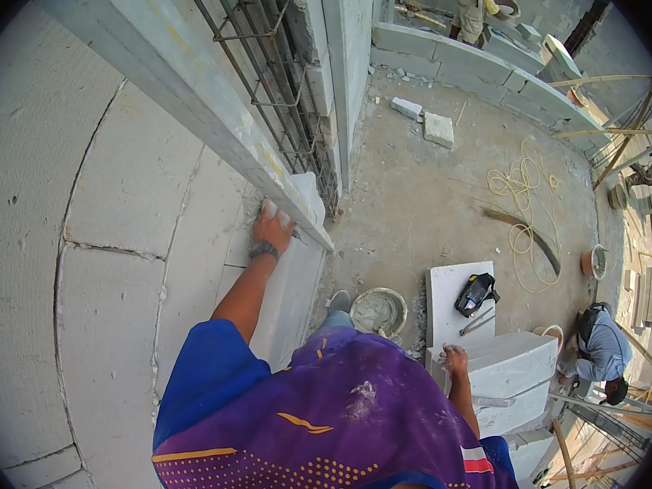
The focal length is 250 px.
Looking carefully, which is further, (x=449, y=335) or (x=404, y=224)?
(x=404, y=224)

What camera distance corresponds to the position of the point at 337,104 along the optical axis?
0.698 meters

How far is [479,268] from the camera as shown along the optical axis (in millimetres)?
1105

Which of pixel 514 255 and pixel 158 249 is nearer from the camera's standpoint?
pixel 158 249

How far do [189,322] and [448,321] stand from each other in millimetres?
1159

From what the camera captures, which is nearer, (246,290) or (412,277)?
(246,290)

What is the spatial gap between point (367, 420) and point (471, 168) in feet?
5.544

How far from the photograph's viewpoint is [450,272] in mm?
1159

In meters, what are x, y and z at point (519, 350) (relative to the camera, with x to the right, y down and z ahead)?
(0.894, 0.479, 0.814)

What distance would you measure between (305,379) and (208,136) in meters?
0.294

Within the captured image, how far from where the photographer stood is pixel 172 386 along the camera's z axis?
215mm

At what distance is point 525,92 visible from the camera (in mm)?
1252

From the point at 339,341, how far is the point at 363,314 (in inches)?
28.59

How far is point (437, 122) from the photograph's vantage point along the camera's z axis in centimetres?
138.9

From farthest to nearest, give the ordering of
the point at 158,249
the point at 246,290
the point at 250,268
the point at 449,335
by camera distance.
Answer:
the point at 449,335
the point at 250,268
the point at 246,290
the point at 158,249

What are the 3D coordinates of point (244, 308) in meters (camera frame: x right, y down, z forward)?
(-0.150, 0.118, 0.433)

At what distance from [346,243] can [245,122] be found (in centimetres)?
124.2

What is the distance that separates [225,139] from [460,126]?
1.807 m

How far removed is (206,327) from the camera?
1.151 feet

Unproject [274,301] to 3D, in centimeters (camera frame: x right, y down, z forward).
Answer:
(-13.1, 14.3, 61.4)

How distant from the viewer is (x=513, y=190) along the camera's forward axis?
1.349 metres

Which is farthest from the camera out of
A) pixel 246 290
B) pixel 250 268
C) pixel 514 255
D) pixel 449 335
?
pixel 514 255

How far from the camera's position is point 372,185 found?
1.475 meters
